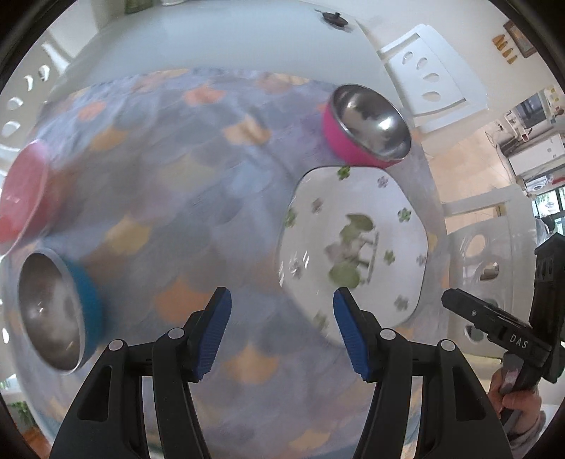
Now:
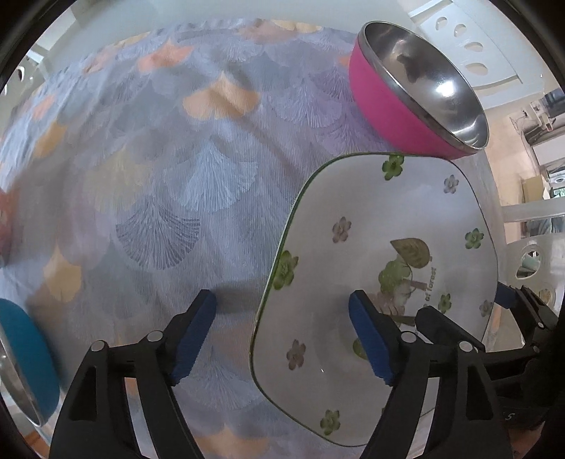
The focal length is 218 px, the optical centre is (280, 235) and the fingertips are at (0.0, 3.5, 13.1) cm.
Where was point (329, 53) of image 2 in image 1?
[312, 102]
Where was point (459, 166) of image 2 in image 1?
[390, 171]
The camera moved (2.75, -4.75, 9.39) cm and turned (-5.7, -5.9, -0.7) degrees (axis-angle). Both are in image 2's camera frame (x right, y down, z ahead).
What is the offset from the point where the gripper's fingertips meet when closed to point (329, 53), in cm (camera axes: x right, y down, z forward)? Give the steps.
Match in image 1: (312, 102)
Lens distortion: too large to triangulate
Depth ≈ 13.6 cm
Right of the camera ≈ 4.3 cm
Down from the camera ≈ -15.8 cm
Offset = (right, down, depth) − fingertips = (4.3, -15.8, 13.6) − (0.0, 3.5, 13.1) = (4.3, -19.3, 0.5) cm
Would the fingertips close on that exact spot? no
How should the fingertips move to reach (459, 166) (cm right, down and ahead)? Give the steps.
Match in image 1: (390, 171)
Lens distortion: too large to triangulate
Depth ≈ 14.1 cm
Right of the camera ≈ 16.4 cm
Down from the camera ≈ -6.4 cm
Offset = (right, down, depth) − fingertips = (16.4, -6.4, 14.1) − (0.0, 3.5, 13.1) = (16.4, -9.9, 1.0) cm
Would the fingertips close on that exact spot? no
